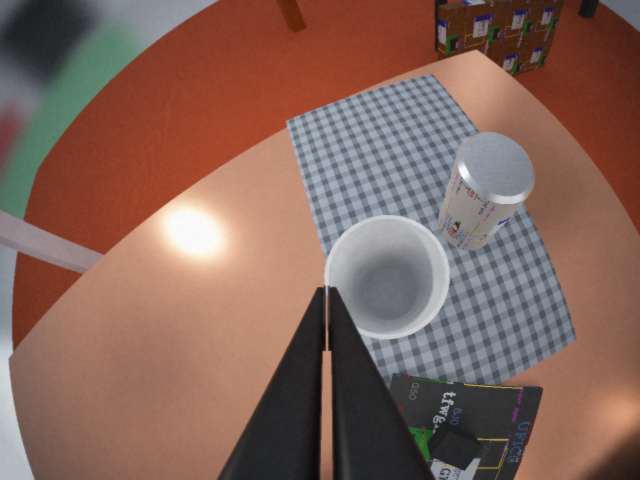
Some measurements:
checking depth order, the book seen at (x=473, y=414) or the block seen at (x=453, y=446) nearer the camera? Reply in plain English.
Looks like the block.

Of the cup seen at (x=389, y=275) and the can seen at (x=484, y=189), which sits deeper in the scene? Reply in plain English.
Probably the cup.

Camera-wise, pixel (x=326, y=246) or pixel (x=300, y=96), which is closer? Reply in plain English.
Pixel (x=326, y=246), by the look of it.

